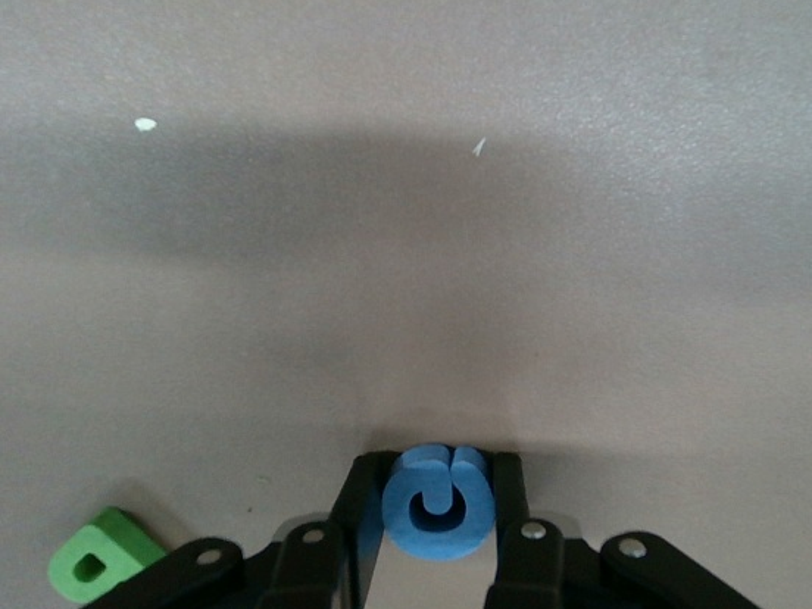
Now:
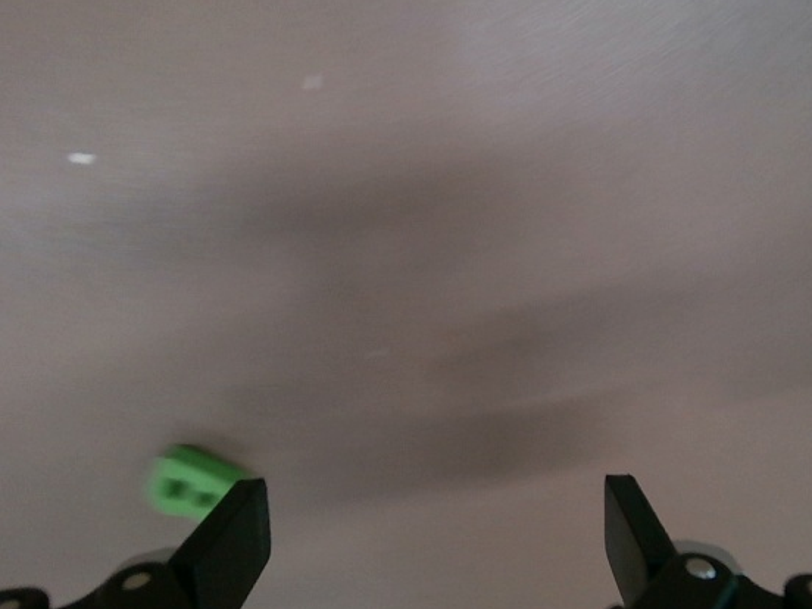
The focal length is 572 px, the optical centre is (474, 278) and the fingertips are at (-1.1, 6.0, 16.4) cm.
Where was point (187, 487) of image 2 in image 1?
[105, 568]
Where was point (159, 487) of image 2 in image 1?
[76, 565]
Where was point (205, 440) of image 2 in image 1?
[139, 507]
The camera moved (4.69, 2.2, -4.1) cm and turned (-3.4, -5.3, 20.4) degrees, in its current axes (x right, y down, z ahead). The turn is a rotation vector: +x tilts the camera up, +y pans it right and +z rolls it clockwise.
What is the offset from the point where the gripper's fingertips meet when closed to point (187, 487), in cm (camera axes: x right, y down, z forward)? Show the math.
In image 1: (105, 568)
Lens distortion: small
Corrected for the turn = (105, 568) rotated by (3.4, 5.3, -20.4) degrees = (292, 608)
Disparity in y = 608 - 487 = 121 px
Pixels from centre = 608 - 278 = 330 px
Depth = (focal length * move down - pixels from centre * move ahead) / disparity = (572 * 2.2 - 330 * (-4.1)) / 121 = (1258.4 - (-1353)) / 121 = 2611.4 / 121 = 21.6 cm
Right of the camera: about -11.0 cm
Down from the camera: about 8.0 cm
Offset = (right, down, depth) - fingertips = (-11.0, 8.0, 21.6) - (-1.1, 6.0, 16.4) = (-9.9, 2.0, 5.2) cm
Between the fingers? no
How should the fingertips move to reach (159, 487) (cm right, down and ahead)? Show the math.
In image 1: (76, 565)
Lens distortion: small
Corrected for the turn = (76, 565) rotated by (3.4, 5.3, -20.4) degrees = (267, 613)
Disparity in y = 613 - 487 = 126 px
Pixels from centre = 613 - 278 = 335 px
Depth = (focal length * move down - pixels from centre * move ahead) / disparity = (572 * 2.2 - 335 * (-4.1)) / 126 = (1258.4 - (-1373.5)) / 126 = 2631.9 / 126 = 20.9 cm
Right of the camera: about -11.7 cm
Down from the camera: about 7.7 cm
Offset = (right, down, depth) - fingertips = (-11.7, 7.7, 20.9) - (-1.1, 6.0, 16.4) = (-10.6, 1.7, 4.5) cm
Between the fingers? no
